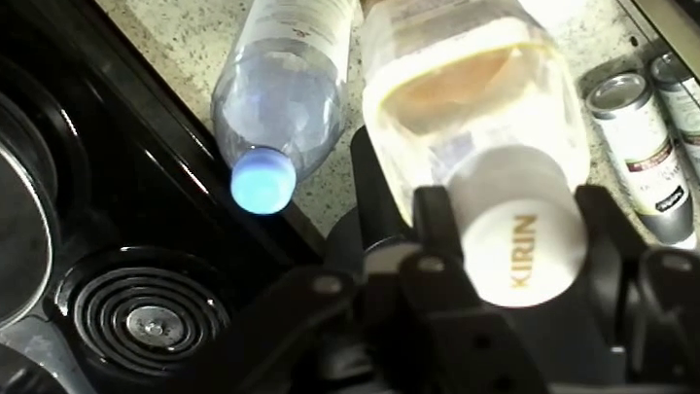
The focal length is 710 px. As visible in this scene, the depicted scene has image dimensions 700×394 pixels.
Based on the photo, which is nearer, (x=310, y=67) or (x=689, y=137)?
(x=310, y=67)

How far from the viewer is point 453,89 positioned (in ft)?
0.63

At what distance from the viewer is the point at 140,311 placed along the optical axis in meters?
0.69

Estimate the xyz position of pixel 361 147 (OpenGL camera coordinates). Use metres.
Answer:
(0.010, 0.041, -0.587)

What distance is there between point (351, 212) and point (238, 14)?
20.4cm

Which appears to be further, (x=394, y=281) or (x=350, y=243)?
(x=350, y=243)

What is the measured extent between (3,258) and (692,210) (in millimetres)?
596

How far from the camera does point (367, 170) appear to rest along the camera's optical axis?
567 mm

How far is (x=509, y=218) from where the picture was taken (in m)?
0.15

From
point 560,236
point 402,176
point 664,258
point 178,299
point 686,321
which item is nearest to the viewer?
point 686,321

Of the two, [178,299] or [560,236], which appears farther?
[178,299]

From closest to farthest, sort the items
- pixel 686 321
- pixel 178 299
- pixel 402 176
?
pixel 686 321 < pixel 402 176 < pixel 178 299

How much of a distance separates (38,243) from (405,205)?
1.474 ft

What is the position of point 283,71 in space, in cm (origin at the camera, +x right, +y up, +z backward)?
(-3.7, 7.0, -39.7)

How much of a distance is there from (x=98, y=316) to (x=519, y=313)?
1.373ft

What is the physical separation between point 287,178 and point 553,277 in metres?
0.22

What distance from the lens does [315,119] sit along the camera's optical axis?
0.40m

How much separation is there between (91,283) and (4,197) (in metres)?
0.15

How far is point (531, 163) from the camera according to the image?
0.545ft

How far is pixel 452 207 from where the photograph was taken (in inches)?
6.13

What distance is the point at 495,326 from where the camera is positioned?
0.10 metres

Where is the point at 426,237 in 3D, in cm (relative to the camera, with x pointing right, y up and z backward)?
(1.6, -0.8, -14.4)

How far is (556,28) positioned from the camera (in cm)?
57.4
